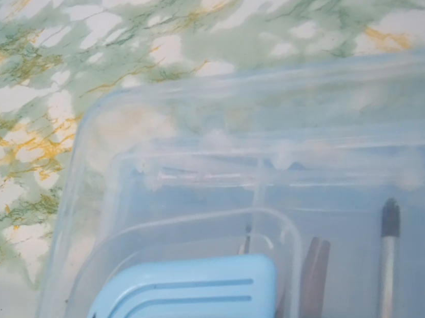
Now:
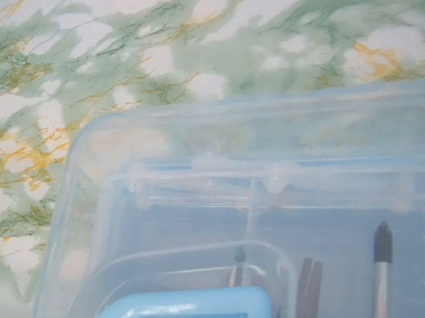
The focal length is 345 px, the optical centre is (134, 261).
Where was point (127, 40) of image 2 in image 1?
[136, 30]
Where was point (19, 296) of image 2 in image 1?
[29, 282]
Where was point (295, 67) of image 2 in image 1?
[304, 53]
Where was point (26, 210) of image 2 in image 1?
[36, 199]
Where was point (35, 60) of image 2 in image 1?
[45, 52]
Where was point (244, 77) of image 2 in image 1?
[253, 64]
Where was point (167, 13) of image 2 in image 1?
[176, 2]
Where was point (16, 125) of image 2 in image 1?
[27, 116]
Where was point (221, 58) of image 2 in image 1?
[230, 45]
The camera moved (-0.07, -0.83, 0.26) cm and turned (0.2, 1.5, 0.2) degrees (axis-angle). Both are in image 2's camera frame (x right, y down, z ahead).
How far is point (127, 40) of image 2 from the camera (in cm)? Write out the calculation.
Same point in image 1: (136, 30)
Lens distortion: small, but non-square pixels can throw off triangulation
Depth by eye: about 30.6 cm
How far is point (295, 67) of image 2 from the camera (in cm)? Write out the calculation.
Same point in image 1: (304, 53)
Lens distortion: small, but non-square pixels can throw off triangulation
Depth by eye: about 24.4 cm
